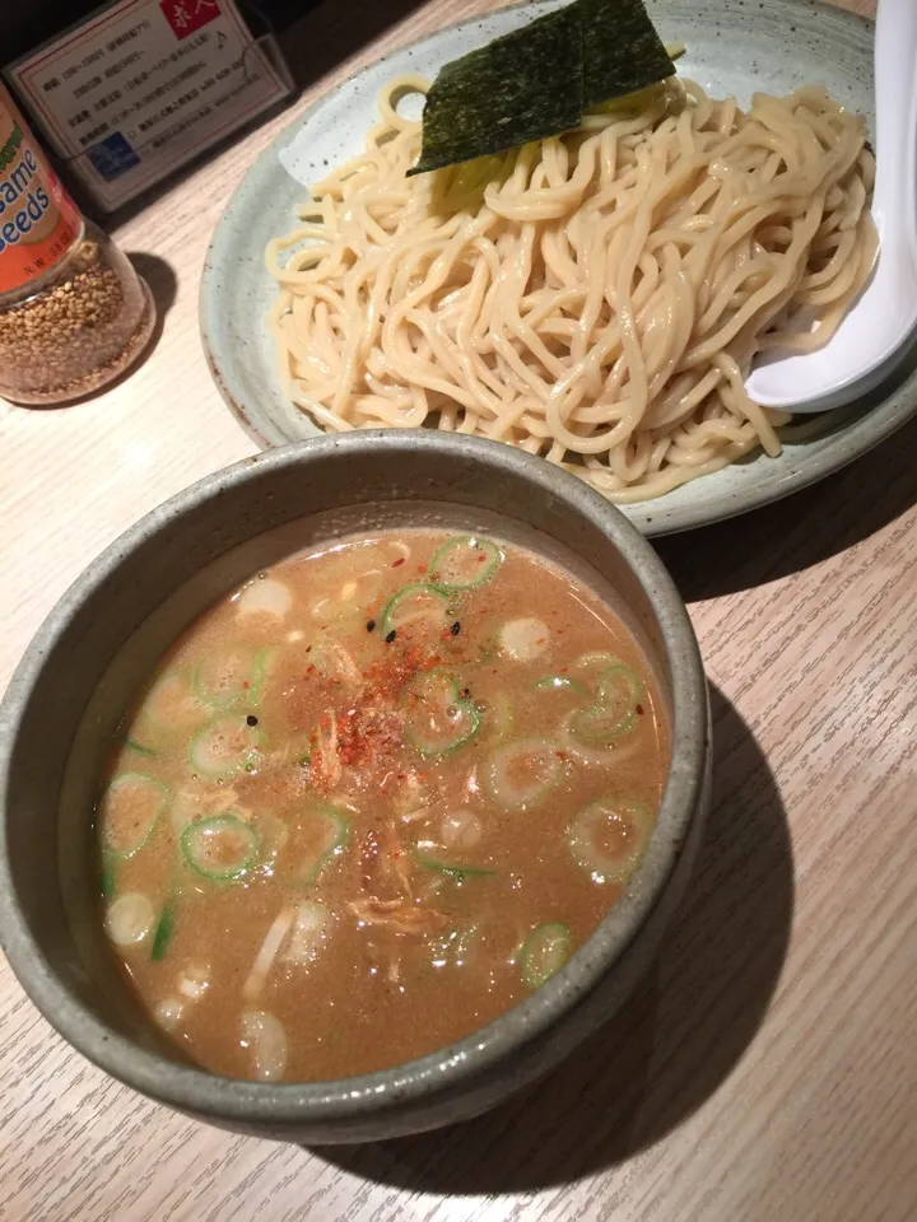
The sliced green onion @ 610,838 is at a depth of 24 centimeters.
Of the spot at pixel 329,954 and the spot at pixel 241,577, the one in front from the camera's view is the spot at pixel 329,954.
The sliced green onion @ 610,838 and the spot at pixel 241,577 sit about 10 centimeters from each other.
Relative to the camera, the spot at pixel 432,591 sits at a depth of 28 centimeters.
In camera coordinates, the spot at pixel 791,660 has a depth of 30 centimeters.
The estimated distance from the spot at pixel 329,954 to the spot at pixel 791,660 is 13 centimeters.
